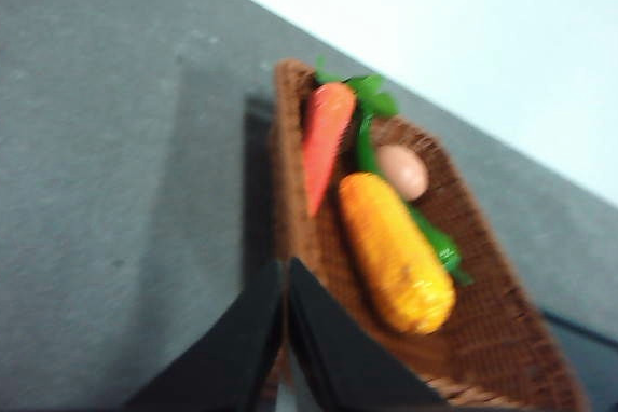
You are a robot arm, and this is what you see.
In this image, which is closer: the corn at pixel column 408, row 282 or the carrot at pixel column 333, row 99?
A. the corn B. the carrot
Answer:
A.
I'd like the real length of the corn at pixel column 408, row 282, please.
A. 13 cm B. 7 cm C. 45 cm D. 24 cm
Answer:
A.
narrower than 3 cm, the corn at pixel column 408, row 282?
A. Yes B. No
Answer:
B.
Give an estimate of the distance between the corn at pixel column 408, row 282 and the carrot at pixel column 333, row 99.
A. 17 cm B. 24 cm
Answer:
A.
I'd like the distance from the camera to the basket at pixel column 494, row 355.
A. 12 cm B. 19 cm C. 53 cm D. 32 cm
Answer:
D.
